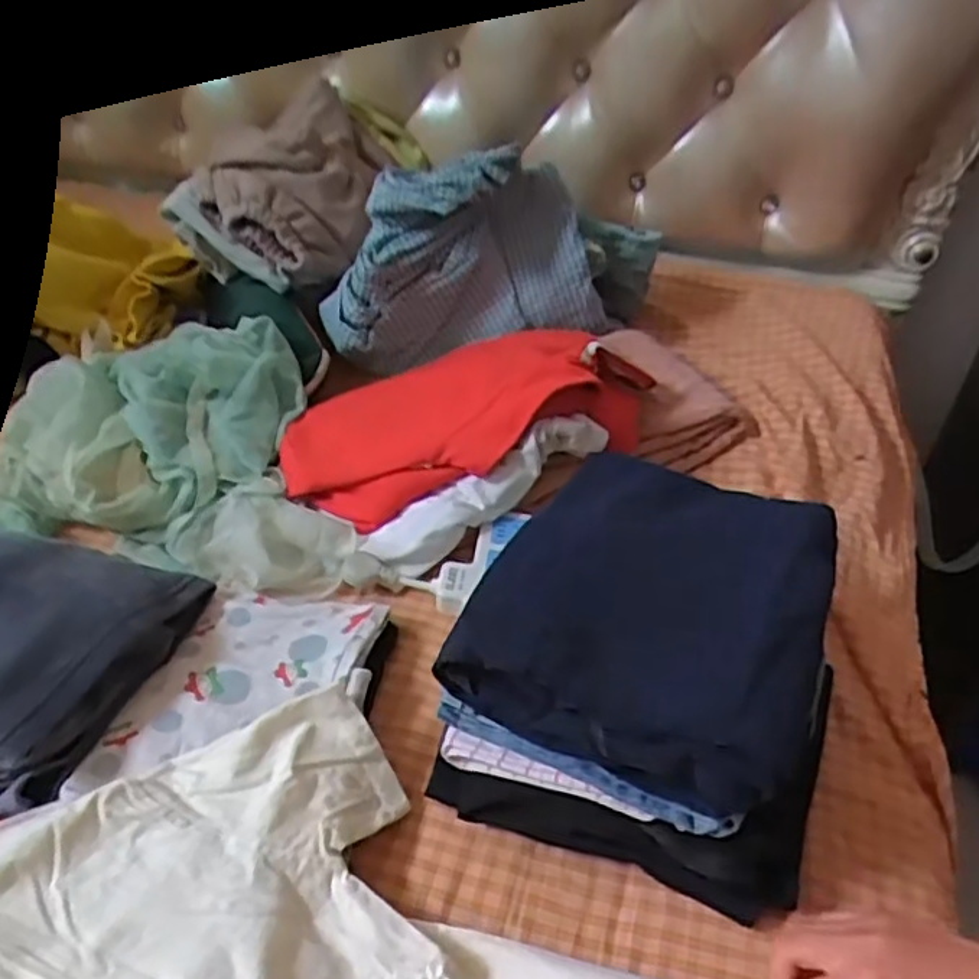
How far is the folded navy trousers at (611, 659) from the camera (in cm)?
55.3
